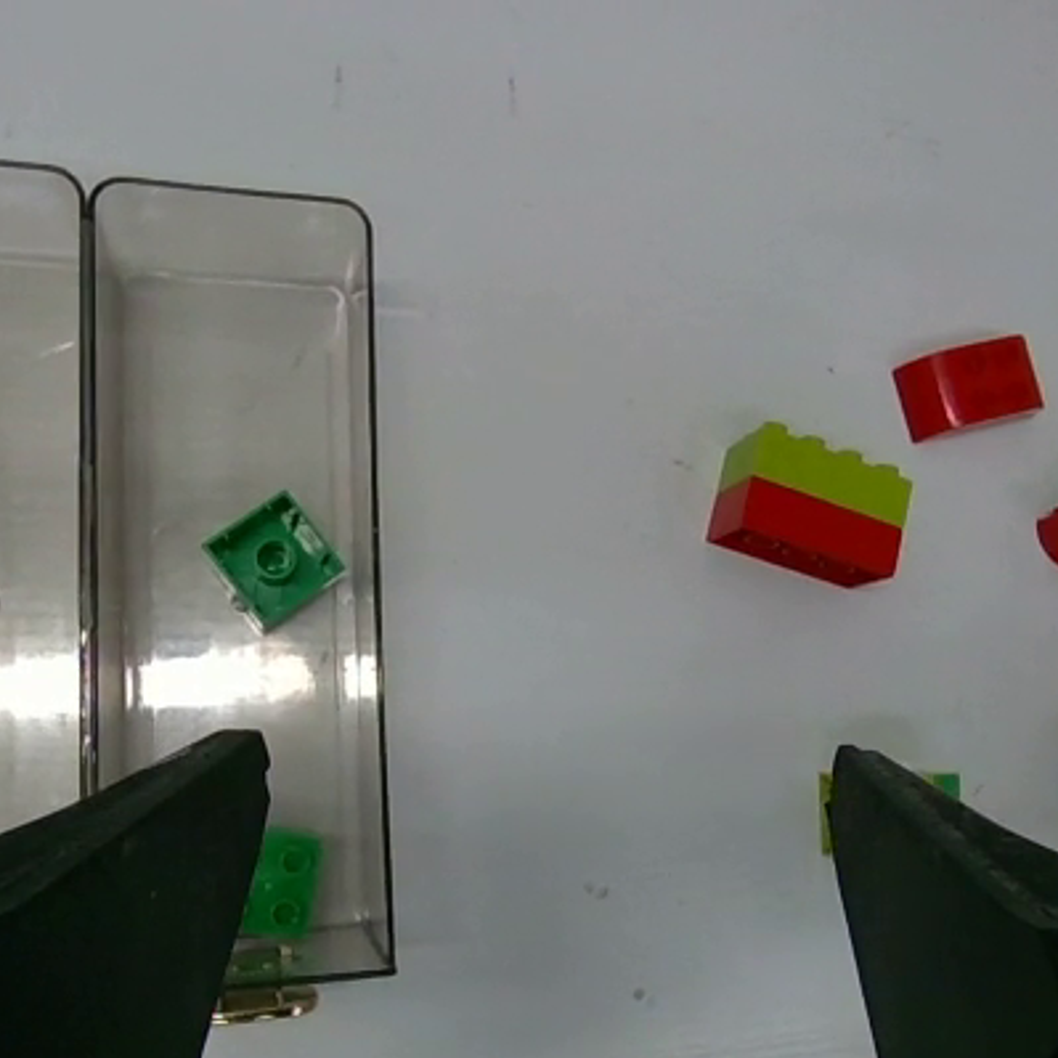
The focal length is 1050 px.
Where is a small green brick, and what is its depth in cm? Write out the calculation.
Position in the image: (780, 457)
Edges: (726, 451), (910, 490)
Apparent size = √((910 − 726)² + (490 − 451)²) = 188 px
Actual size ≈ 6.9 cm
Depth = focal length × actual size / apparent size = 1050 × 6.9 / 188 = 38.5 cm
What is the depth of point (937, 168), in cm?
44.0
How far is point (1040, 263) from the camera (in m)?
0.450
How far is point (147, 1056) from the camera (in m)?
0.112
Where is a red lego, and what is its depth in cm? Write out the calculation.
Position in the image: (982, 383)
Edges: (903, 403), (1031, 370)
Apparent size = √((1031 − 903)² + (403 − 370)²) = 132 px
Actual size ≈ 5.5 cm
Depth = focal length × actual size / apparent size = 1050 × 5.5 / 132 = 43.8 cm
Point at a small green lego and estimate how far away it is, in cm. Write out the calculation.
Position in the image: (274, 558)
Edges: (246, 516), (303, 602)
Apparent size = √((303 − 246)² + (602 − 516)²) = 103 px
Actual size ≈ 3.3 cm
Depth = focal length × actual size / apparent size = 1050 × 3.3 / 103 = 33.6 cm
